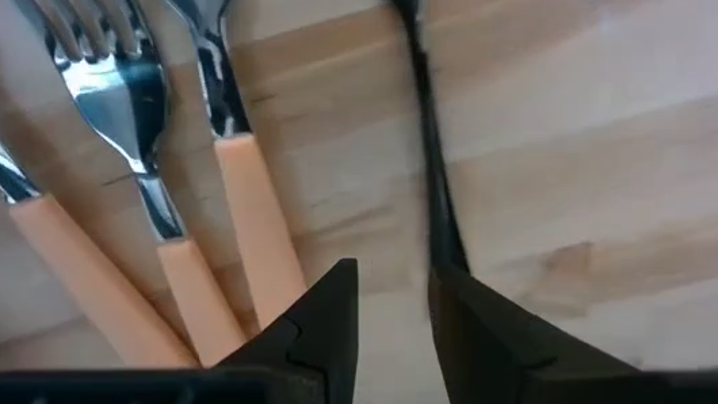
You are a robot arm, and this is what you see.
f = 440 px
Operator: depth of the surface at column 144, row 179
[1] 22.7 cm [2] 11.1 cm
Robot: 2
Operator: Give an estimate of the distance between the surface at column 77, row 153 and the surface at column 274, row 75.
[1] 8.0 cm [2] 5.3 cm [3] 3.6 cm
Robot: 2
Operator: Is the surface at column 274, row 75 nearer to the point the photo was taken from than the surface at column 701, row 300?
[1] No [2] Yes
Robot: 2
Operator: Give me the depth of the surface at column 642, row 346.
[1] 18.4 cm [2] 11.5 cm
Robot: 1
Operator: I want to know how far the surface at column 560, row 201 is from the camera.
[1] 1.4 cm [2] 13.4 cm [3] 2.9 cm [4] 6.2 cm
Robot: 2
